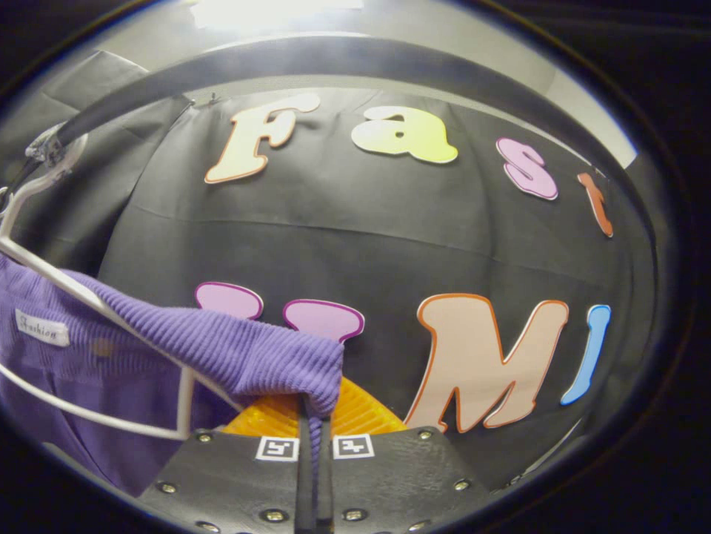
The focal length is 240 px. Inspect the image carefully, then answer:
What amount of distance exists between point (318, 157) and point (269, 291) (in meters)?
0.326

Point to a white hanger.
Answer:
[82,297]

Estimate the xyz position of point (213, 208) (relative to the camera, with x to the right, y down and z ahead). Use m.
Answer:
(-0.294, -0.144, 0.420)

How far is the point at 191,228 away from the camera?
0.411m

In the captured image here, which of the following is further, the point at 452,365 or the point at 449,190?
the point at 449,190

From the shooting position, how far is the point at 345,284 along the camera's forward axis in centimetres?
36.6

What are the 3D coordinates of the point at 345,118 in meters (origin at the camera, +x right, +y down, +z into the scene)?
(-0.005, -0.431, 0.496)

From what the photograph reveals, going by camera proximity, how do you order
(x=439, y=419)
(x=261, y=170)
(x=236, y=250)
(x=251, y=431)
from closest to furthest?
1. (x=251, y=431)
2. (x=439, y=419)
3. (x=236, y=250)
4. (x=261, y=170)

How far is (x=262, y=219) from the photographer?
40.2 centimetres

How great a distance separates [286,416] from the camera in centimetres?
8.1

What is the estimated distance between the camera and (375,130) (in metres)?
0.475

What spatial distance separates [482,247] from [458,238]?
49 millimetres

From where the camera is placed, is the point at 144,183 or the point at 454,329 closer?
the point at 454,329

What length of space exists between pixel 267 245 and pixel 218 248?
0.345ft

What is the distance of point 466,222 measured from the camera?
0.388m

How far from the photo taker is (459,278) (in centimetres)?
35.5

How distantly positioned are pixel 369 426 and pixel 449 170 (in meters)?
0.503

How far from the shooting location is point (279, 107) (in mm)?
508
